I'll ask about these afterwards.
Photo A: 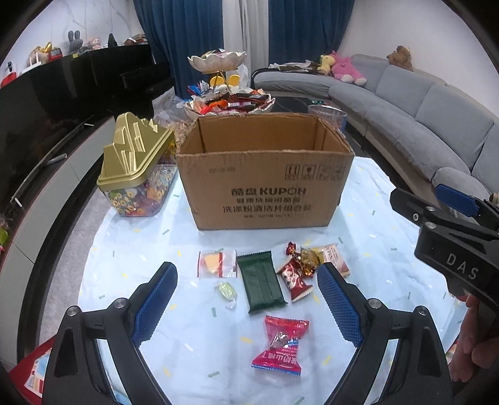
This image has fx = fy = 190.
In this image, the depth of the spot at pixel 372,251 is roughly 27.7 cm.
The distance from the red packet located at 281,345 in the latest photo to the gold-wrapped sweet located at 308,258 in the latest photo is 12.4 cm.
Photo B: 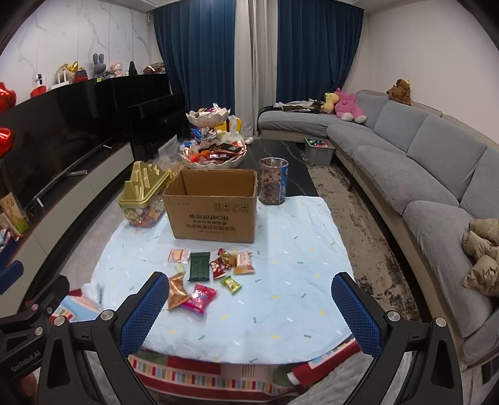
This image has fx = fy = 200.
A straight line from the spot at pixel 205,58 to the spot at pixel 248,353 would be 302.7 cm long.
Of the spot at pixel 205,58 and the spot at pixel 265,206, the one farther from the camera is the spot at pixel 205,58.
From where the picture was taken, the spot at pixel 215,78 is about 234.7 cm away.
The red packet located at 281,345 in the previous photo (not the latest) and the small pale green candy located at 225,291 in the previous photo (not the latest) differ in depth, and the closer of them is the red packet.
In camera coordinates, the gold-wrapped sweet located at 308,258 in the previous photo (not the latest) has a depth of 25.3 cm.
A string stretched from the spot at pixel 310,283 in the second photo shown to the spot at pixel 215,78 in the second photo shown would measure 278.5 cm.
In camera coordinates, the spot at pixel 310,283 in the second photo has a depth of 41.8 cm.
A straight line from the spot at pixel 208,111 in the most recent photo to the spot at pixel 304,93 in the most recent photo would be 224.4 cm long.
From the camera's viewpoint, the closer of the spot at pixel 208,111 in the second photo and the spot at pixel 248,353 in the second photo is the spot at pixel 248,353 in the second photo.
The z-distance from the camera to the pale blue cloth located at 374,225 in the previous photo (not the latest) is 31.6 cm.
